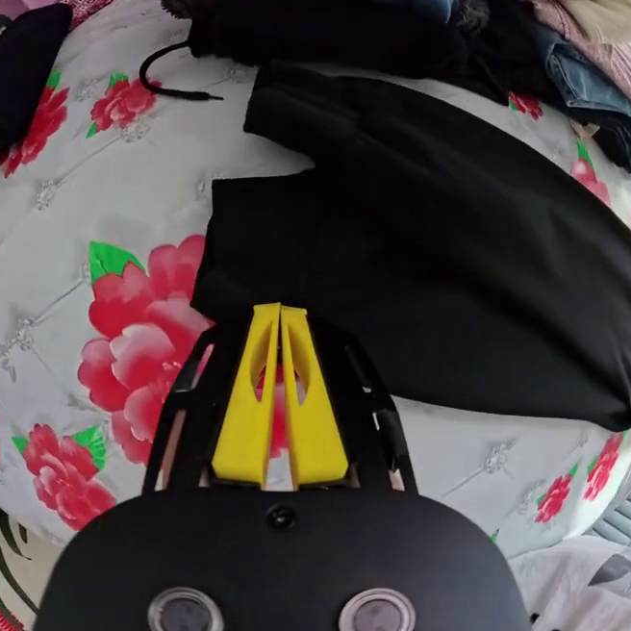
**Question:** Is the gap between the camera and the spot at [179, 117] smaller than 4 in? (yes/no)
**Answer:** no

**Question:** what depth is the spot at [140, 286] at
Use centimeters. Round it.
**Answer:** 16 cm, roughly.

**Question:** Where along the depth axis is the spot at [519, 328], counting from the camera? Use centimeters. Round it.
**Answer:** Roughly 18 cm.

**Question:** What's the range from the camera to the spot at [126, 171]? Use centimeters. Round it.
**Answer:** Looks like 15 cm.

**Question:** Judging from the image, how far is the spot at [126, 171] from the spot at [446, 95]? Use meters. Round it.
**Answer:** approx 0.29 m

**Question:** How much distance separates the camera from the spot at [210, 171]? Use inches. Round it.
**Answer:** 6 in.

